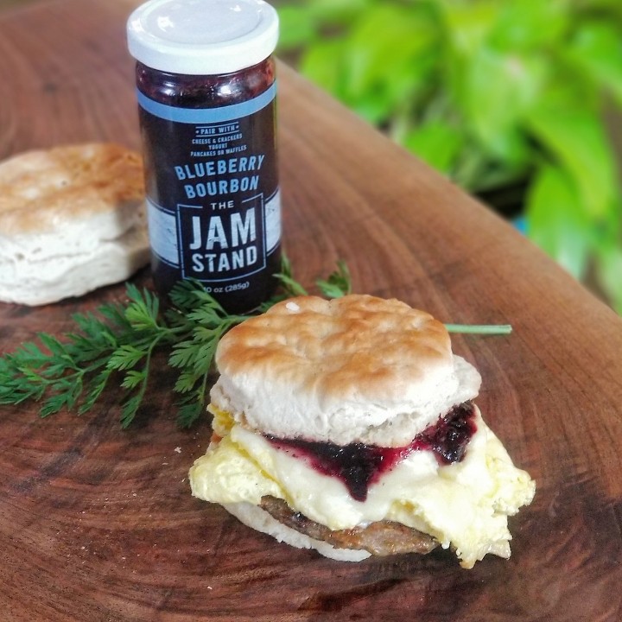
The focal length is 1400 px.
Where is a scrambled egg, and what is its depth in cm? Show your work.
Position in the image: (394, 497)
Opposite edges: (192, 468), (529, 502)
Span in the image = sqrt((529 - 192)**2 + (502 - 468)**2) = 339 px
Real span ~ 11.0 cm
Distance from the camera = focal length * real span / span in the image = 1400 * 11.0 / 339 = 45.4 cm
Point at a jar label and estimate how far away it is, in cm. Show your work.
Position in the image: (212, 187)
Opposite edges: (205, 108), (220, 282)
Span in the image = sqrt((220 - 205)**2 + (282 - 108)**2) = 175 px
Real span ~ 6.5 cm
Distance from the camera = focal length * real span / span in the image = 1400 * 6.5 / 175 = 52.0 cm
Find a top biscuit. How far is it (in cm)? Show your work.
Position in the image: (341, 370)
Opposite edges: (219, 370), (479, 375)
Span in the image = sqrt((479 - 219)**2 + (375 - 370)**2) = 260 px
Real span ~ 8.4 cm
Distance from the camera = focal length * real span / span in the image = 1400 * 8.4 / 260 = 45.2 cm
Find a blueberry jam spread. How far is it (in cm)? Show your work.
Position in the image: (384, 459)
Opposite edges: (274, 445), (474, 433)
Span in the image = sqrt((474 - 274)**2 + (445 - 433)**2) = 200 px
Real span ~ 6.5 cm
Distance from the camera = focal length * real span / span in the image = 1400 * 6.5 / 200 = 45.5 cm
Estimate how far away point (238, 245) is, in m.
0.534
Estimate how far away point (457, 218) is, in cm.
61.3
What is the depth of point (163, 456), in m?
0.494
